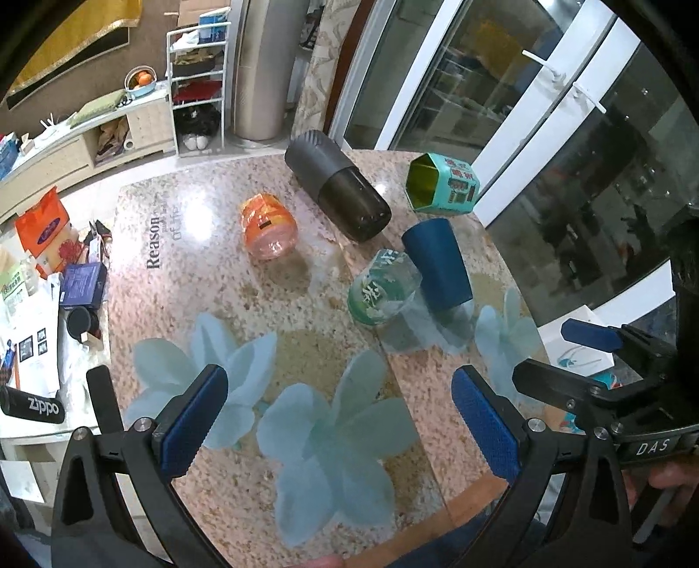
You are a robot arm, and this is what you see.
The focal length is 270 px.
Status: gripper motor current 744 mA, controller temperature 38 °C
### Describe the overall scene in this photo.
A speckled, stone-patterned table decorated with large pale blue flowers holds several containers, with black gripper jaws with blue pads reaching in from the bottom and right. Glass doors with white frames stand behind it, and a cluttered white surface and a shelf rack are on the left.

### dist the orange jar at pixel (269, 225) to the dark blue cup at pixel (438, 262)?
Straight-line distance, the orange jar at pixel (269, 225) to the dark blue cup at pixel (438, 262): 8 inches.

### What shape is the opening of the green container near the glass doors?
Hexagonal

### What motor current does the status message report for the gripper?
744 mA

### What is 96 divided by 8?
12

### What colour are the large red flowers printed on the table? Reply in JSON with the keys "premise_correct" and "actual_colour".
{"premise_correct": false, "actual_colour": "pale blue"}

